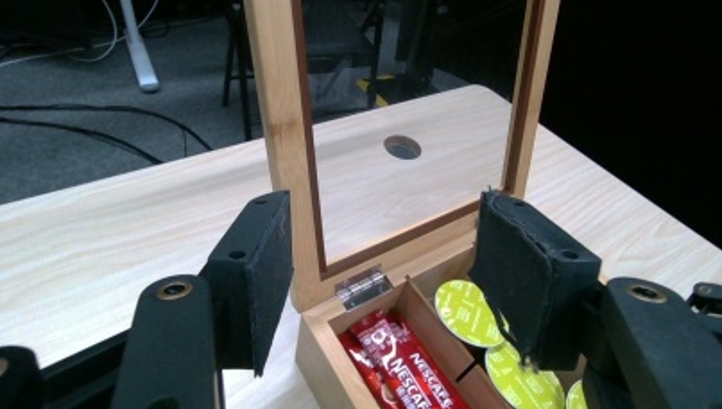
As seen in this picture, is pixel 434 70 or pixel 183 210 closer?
pixel 434 70

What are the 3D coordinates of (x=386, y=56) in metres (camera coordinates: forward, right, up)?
(0.220, 0.014, 0.084)

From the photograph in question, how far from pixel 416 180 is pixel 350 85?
0.091 meters

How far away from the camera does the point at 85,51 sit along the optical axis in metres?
1.617

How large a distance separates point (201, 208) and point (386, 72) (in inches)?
9.71

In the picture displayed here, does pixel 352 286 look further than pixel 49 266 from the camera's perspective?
No

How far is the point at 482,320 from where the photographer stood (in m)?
0.265

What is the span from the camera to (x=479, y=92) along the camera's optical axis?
11.00 inches

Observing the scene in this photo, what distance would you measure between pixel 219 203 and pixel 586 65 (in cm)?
90.5

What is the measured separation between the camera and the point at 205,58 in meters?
1.781

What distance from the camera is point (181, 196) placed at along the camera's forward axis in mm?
388

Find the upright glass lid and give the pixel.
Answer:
[282, 122]

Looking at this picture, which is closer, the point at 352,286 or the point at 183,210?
the point at 352,286

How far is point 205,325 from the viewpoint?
0.191 feet

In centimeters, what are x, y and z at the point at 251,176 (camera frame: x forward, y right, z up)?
(42.5, -12.0, 3.1)

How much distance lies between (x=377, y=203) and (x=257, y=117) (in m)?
1.393

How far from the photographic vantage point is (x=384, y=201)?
262 mm

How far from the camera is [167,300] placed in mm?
64
